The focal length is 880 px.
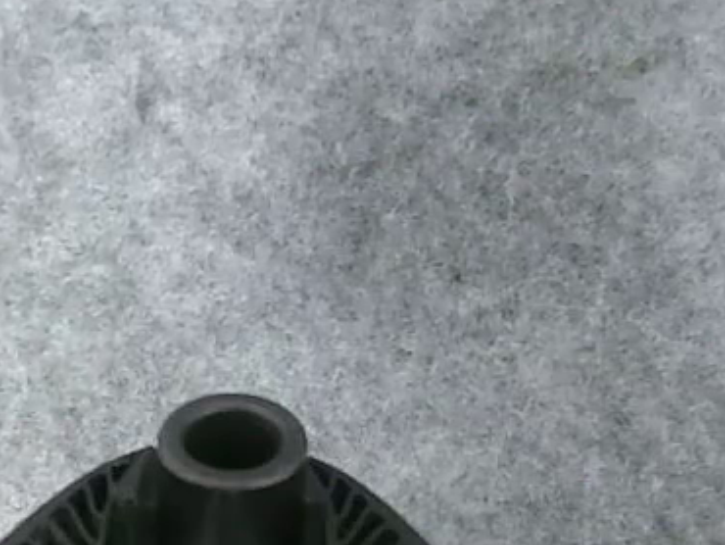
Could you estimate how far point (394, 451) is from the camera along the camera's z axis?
19.3cm

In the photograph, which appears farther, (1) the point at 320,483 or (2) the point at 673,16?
(2) the point at 673,16

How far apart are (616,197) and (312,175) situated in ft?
0.212

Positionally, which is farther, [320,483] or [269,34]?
[269,34]

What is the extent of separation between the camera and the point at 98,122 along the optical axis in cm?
20.7

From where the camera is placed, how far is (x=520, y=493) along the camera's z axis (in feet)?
0.622

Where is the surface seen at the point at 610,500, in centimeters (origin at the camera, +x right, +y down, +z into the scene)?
(5.2, 4.8, 18.8)

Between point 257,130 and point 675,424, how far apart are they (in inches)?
4.32

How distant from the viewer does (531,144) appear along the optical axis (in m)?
0.195

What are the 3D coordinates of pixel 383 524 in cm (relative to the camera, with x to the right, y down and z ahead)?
(0.3, 3.3, 11.3)

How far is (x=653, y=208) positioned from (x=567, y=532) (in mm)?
70

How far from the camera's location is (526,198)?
19.5 centimetres

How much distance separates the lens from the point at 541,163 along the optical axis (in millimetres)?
195

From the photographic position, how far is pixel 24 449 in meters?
0.203

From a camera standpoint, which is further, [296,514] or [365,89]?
[365,89]

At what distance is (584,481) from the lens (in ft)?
0.619

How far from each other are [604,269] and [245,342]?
0.259 feet
